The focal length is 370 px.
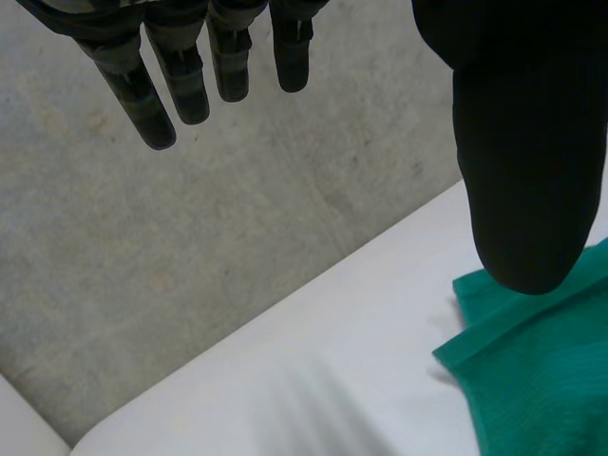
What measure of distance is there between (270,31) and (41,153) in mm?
404

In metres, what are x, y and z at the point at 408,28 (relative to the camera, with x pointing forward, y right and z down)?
(0.701, 0.195, -0.383)

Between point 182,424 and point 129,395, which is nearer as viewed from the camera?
point 182,424

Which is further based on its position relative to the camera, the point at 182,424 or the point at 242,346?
the point at 242,346

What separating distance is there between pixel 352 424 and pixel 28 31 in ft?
2.153

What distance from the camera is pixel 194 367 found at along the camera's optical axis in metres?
0.623

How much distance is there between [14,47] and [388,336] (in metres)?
0.639

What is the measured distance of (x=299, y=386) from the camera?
0.448m

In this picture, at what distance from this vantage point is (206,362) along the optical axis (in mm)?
613

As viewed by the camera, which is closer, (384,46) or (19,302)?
(19,302)

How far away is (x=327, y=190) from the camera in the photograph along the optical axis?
0.693 metres

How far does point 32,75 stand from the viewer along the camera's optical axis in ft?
1.728

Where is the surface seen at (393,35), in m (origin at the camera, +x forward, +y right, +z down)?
(0.694, 0.166, -0.367)

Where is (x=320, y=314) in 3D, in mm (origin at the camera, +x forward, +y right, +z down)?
(577, 24, 130)

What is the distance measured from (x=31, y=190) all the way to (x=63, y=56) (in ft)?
0.658

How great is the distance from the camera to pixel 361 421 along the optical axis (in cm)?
35.8

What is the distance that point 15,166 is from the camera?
53.5cm

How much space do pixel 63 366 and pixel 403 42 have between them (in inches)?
32.22

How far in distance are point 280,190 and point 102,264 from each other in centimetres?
31.5

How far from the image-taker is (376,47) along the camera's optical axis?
686 mm

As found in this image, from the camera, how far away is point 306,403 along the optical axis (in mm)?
416
